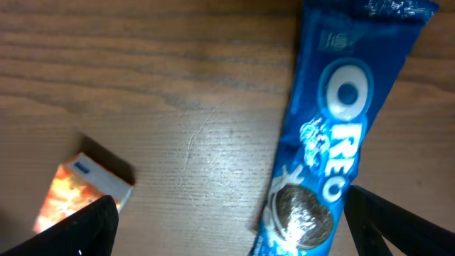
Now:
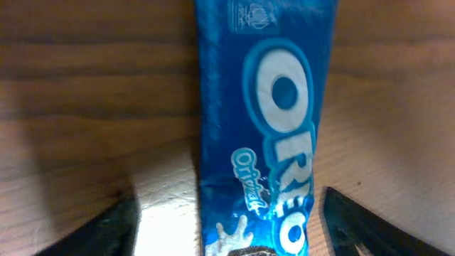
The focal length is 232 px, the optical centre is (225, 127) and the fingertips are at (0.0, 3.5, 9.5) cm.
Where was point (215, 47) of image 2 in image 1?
[307, 57]
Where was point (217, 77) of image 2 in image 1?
[303, 77]
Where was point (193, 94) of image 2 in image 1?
[290, 82]
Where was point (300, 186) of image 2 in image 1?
[346, 159]
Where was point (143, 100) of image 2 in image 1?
[257, 80]
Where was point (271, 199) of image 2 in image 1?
[322, 161]
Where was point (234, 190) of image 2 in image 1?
[298, 147]
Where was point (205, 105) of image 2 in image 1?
[293, 91]
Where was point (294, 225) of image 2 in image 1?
[335, 184]
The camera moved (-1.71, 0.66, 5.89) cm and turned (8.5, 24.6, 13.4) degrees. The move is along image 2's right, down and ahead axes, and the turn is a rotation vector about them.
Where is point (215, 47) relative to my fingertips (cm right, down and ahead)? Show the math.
In image 1: (307, 57)
Lens distortion: small
Corrected for the turn = (307, 57) rotated by (-8.5, -24.6, -13.4) degrees = (191, 91)
Disparity in y = 91 - 47 = 44 px
Pixels from centre = 91 - 127 = -36 px
Depth = (focal length * move down - pixels from centre * move ahead) / disparity = (232 * 0.66 - (-36) * 5.89) / 44 = (153.12 - (-212.04)) / 44 = 365.16 / 44 = 8.3 cm
Right of the camera = (x - centre x) * depth / focal length = (215 - 225) * 8.3 / 232 = -0.4 cm
Down from the camera = (y - centre y) * depth / focal length = (47 - 127) * 8.3 / 232 = -2.9 cm
From the fingertips = (right, down, depth) - fingertips = (-0.4, -2.9, 8.3) - (0.0, 3.5, 9.5) = (-0.4, -6.4, -1.2) cm
Between the fingers? no
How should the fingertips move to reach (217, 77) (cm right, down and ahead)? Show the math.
In image 1: (303, 77)
Lens distortion: small
Corrected for the turn = (303, 77) rotated by (-8.5, -24.6, -13.4) degrees = (192, 109)
Disparity in y = 109 - 77 = 32 px
Pixels from centre = 109 - 127 = -18 px
Depth = (focal length * move down - pixels from centre * move ahead) / disparity = (232 * 0.66 - (-18) * 5.89) / 32 = (153.12 - (-106.02)) / 32 = 259.14 / 32 = 8.1 cm
Right of the camera = (x - centre x) * depth / focal length = (217 - 225) * 8.1 / 232 = -0.3 cm
Down from the camera = (y - centre y) * depth / focal length = (77 - 127) * 8.1 / 232 = -1.7 cm
From the fingertips = (right, down, depth) - fingertips = (-0.3, -1.7, 8.1) - (0.0, 3.5, 9.5) = (-0.3, -5.2, -1.4) cm
Between the fingers? no
